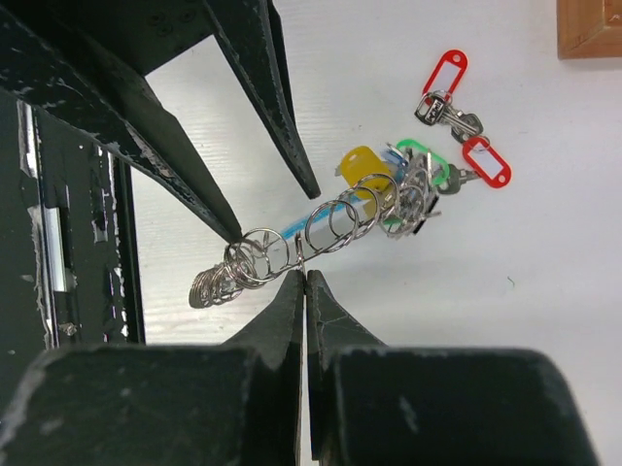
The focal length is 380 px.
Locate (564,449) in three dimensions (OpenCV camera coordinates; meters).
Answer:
(0.019, 0.017, 0.029)

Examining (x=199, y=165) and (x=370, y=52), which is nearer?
(x=199, y=165)

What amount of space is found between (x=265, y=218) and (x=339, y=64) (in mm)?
140

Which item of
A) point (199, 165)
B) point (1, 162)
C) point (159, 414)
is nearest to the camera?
point (159, 414)

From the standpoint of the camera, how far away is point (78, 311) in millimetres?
311

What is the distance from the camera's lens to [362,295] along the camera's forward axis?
31.2 cm

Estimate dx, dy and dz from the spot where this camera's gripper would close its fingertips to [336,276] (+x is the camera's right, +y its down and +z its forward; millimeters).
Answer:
(23, 17, 162)

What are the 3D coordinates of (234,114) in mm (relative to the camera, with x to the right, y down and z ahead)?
(-62, -99, 310)

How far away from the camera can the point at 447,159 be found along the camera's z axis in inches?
12.17

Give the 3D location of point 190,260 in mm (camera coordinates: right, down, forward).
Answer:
(-99, 22, 312)

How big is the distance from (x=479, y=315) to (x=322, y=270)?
0.443 ft

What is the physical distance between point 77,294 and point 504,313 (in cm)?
35.4

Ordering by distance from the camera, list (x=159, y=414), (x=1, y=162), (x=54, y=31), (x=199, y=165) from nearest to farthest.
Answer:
(x=159, y=414) → (x=54, y=31) → (x=199, y=165) → (x=1, y=162)

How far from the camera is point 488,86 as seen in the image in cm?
30.8

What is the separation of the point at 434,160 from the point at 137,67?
0.23 metres

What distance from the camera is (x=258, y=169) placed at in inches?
12.23

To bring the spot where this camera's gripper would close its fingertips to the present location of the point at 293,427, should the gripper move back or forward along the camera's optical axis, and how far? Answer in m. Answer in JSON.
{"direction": "back", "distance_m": 0.088}

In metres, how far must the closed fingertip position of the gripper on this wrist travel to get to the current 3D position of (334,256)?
0.16

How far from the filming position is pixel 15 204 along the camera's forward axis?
306mm

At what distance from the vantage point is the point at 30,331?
30.8cm

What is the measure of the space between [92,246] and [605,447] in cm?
45.6

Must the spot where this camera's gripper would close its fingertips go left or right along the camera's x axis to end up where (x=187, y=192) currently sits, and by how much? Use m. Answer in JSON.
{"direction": "left", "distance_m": 0.039}

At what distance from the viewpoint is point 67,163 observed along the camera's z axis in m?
0.31

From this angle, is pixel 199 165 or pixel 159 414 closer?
pixel 159 414

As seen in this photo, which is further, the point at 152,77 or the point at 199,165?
the point at 152,77

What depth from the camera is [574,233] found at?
1.015ft

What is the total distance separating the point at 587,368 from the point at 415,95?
0.875 ft
